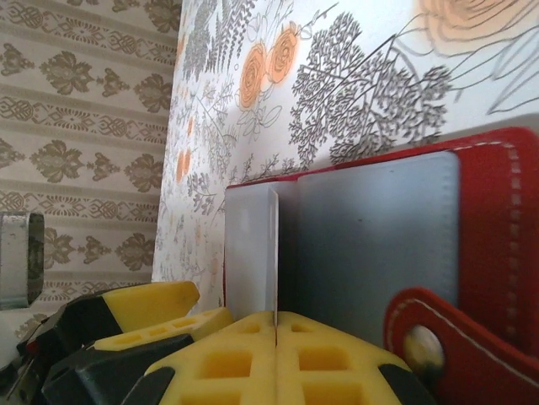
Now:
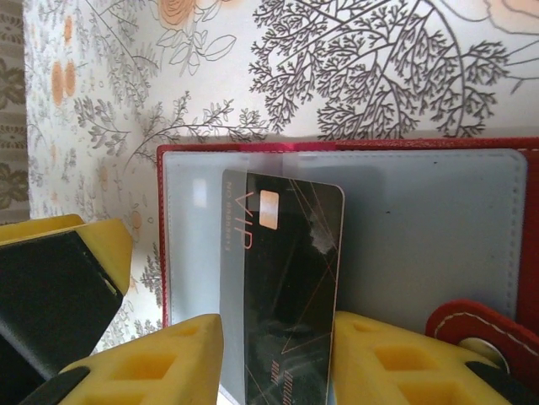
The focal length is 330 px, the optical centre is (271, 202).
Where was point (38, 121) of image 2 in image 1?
[166, 197]
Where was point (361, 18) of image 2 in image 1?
[355, 72]
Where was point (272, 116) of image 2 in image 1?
[302, 160]
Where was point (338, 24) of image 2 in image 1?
[341, 80]
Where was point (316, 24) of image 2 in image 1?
[328, 84]
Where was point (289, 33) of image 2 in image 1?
[312, 95]
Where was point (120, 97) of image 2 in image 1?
[213, 168]
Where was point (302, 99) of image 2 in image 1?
[320, 142]
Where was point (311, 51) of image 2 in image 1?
[325, 104]
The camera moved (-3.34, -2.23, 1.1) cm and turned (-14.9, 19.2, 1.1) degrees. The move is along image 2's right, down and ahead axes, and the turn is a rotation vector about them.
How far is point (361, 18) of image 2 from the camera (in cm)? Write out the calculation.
In image 1: (355, 72)
Lens distortion: small
Without the rotation = (355, 72) rotated by (14.9, -19.2, -1.1) degrees = (242, -37)
Disparity in x = 242 - 361 = -119 px
Pixels from centre = 242 - 271 = -29 px
Depth = (focal length * move right - pixels from centre * move ahead) / disparity = (330 * (-3.34) - (-29) * 1.1) / (-119) = (-1102.2 - (-31.9)) / (-119) = -1070.3 / (-119) = 9.0 cm
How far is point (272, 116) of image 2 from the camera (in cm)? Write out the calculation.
In image 1: (302, 160)
Lens distortion: small
Without the rotation = (302, 160) rotated by (14.9, -19.2, -1.1) degrees = (185, 65)
Disparity in x = 185 - 272 = -87 px
Pixels from centre = 185 - 271 = -86 px
Depth = (focal length * move right - pixels from centre * move ahead) / disparity = (330 * (-3.34) - (-86) * 1.1) / (-87) = (-1102.2 - (-94.6)) / (-87) = -1007.6 / (-87) = 11.6 cm
